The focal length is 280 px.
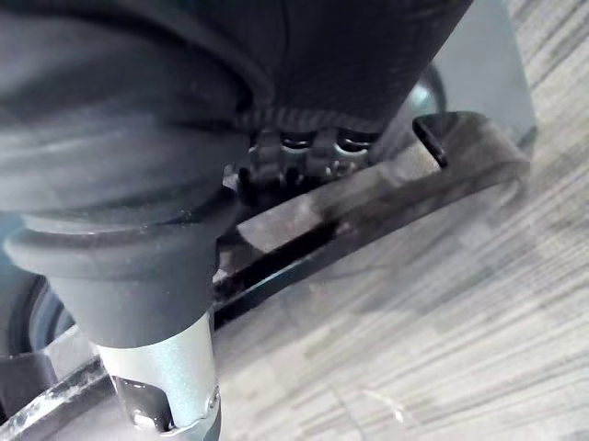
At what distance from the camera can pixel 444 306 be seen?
1.786 feet

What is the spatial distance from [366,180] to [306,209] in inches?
1.04

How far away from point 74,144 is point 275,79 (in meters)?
0.047

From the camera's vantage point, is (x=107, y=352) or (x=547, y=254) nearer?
(x=107, y=352)

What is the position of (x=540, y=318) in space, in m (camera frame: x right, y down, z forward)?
(0.411, 0.141, 0.446)

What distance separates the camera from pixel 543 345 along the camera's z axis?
44.8cm

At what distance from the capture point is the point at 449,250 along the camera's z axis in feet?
1.714

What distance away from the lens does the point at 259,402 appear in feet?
3.480

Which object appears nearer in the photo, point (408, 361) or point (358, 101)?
point (358, 101)

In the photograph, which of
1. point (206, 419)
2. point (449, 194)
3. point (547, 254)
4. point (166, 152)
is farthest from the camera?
point (547, 254)

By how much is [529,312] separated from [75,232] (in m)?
0.612

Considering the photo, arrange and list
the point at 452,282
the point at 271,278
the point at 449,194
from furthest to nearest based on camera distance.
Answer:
the point at 452,282 > the point at 449,194 > the point at 271,278

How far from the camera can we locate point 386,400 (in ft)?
2.195

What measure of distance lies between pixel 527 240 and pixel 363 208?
0.495 meters

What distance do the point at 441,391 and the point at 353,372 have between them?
0.211 m

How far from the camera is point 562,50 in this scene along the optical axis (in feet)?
1.234

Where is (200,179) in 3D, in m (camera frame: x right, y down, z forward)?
(-0.015, -0.009, 0.048)

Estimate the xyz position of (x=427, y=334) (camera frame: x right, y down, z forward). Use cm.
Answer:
(29.1, 21.5, 57.7)

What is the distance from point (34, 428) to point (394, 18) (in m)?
0.149

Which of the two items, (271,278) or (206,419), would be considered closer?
(206,419)

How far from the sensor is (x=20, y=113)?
1.37 inches

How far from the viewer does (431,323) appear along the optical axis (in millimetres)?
569

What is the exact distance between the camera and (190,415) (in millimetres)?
62
